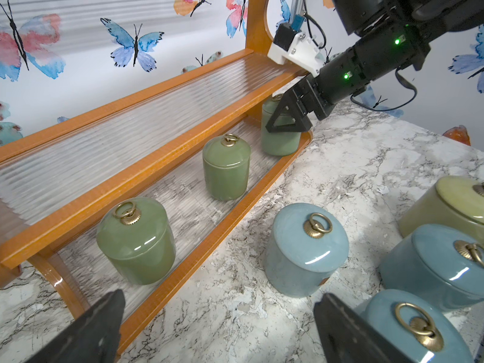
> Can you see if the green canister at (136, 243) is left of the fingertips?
Yes.
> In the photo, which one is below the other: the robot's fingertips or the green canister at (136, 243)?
The robot's fingertips.
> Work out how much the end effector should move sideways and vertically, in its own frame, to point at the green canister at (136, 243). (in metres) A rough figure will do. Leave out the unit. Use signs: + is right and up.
[-0.08, -0.05]
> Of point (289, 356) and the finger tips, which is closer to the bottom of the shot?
Point (289, 356).
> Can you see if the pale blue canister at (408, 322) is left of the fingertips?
No.
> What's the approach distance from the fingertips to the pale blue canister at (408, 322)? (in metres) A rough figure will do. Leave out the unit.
0.04
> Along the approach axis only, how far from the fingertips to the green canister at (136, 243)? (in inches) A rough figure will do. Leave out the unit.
4
